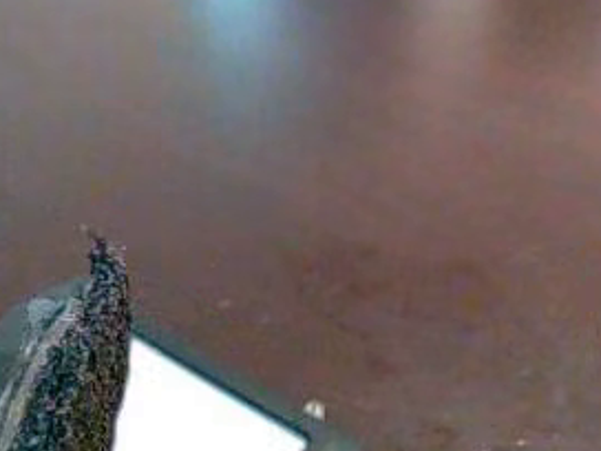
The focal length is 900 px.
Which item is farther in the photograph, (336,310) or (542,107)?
(542,107)

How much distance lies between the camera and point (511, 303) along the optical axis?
0.979 ft

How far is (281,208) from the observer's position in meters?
0.340

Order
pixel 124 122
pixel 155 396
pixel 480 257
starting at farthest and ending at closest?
1. pixel 124 122
2. pixel 480 257
3. pixel 155 396

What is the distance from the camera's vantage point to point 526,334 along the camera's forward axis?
286mm

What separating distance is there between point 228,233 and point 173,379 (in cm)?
8.2

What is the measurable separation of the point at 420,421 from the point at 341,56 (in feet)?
0.831

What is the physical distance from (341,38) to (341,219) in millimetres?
175

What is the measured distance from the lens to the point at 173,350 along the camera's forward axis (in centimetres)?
26.0

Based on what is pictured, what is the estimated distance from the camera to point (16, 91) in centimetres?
41.2

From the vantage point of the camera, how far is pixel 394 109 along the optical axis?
1.360 feet

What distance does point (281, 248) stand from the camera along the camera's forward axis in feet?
1.044

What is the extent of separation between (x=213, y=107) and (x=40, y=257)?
0.127 m

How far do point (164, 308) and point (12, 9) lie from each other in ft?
0.892

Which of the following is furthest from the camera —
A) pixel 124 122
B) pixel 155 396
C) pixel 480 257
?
pixel 124 122

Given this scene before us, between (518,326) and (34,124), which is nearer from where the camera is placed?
(518,326)

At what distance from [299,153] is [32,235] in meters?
0.115

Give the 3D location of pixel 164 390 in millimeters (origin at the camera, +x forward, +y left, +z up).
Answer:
(250, 37, -45)

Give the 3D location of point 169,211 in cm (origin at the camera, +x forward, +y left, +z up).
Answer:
(33.5, 4.9, 0.5)

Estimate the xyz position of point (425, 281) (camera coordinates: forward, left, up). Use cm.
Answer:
(30.6, -4.2, -1.9)

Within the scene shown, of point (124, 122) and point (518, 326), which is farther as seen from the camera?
point (124, 122)

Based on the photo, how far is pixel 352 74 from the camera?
1.458 feet

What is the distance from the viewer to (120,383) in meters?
0.104
